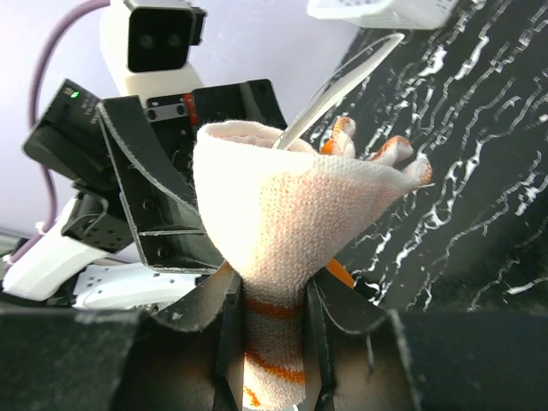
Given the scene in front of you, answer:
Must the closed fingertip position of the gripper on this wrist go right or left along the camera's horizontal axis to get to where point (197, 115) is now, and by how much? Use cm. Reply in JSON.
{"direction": "left", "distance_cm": 5.0}

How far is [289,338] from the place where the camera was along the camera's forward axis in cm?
11.2

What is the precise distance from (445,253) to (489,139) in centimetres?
12.3

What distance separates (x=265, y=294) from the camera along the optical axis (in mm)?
106

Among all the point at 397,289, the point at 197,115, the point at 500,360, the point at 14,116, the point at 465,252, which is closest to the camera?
the point at 500,360

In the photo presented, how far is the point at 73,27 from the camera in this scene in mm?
518

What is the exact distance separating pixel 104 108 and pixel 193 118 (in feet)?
0.20

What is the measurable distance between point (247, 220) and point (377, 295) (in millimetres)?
330

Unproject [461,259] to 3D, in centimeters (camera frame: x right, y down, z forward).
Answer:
(17.6, 4.8, 31.8)

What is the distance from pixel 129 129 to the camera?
0.573 ft

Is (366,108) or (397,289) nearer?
(397,289)

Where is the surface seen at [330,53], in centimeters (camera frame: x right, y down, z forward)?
(10.5, -30.5, 65.4)

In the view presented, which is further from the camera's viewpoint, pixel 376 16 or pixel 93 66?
pixel 93 66

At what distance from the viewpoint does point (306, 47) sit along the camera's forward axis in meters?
0.64

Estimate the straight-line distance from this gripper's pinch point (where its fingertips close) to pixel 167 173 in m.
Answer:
0.07

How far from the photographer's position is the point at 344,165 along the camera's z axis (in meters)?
0.09

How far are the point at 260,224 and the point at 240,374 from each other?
0.147 ft

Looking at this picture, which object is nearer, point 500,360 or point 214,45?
point 500,360

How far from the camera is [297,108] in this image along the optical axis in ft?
2.27

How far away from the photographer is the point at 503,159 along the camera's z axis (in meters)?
0.32

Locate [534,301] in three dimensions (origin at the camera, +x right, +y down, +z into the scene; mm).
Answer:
(200, 72, 258)

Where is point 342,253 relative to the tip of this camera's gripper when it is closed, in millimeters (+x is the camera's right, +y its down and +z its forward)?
(91, 41, 313)

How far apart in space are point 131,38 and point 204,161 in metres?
0.14

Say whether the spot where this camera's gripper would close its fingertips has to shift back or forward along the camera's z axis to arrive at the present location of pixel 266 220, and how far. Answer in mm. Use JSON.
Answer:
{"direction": "back", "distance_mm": 54}

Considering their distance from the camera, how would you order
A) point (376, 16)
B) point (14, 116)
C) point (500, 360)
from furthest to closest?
point (14, 116) → point (376, 16) → point (500, 360)

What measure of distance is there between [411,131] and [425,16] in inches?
5.85

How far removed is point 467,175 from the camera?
0.34 m
